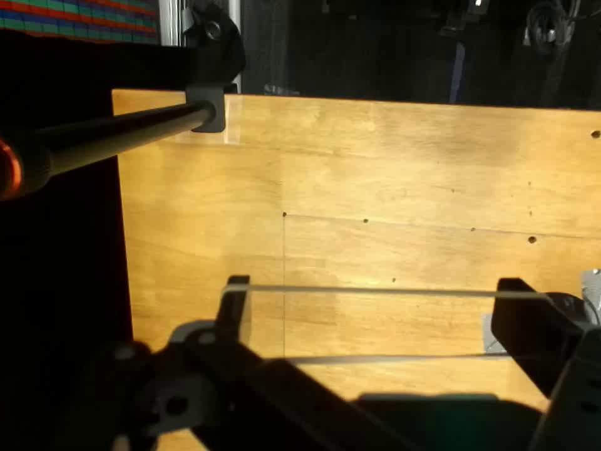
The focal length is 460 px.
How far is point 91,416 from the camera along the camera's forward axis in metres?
0.09

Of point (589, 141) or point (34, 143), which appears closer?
point (34, 143)

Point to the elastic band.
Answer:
(367,290)

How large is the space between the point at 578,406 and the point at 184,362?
0.08 m

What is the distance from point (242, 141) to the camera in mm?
567

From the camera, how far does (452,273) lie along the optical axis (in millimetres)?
584

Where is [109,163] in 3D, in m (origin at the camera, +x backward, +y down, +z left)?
(-0.602, -0.083, 0.253)

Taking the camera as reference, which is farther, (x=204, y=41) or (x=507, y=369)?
(x=204, y=41)

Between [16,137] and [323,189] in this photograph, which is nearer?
[16,137]

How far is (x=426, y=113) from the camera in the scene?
52.9 cm

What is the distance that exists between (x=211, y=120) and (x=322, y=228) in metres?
0.19

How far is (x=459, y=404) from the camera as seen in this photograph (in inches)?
3.71

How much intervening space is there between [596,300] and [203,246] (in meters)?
0.50

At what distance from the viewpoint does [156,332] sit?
2.200 ft

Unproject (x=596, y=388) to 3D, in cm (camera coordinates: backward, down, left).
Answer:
(-9.1, 3.2, -5.7)

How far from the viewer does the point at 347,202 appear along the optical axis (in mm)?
573

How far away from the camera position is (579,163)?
1.720 feet

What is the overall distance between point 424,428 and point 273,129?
499 millimetres
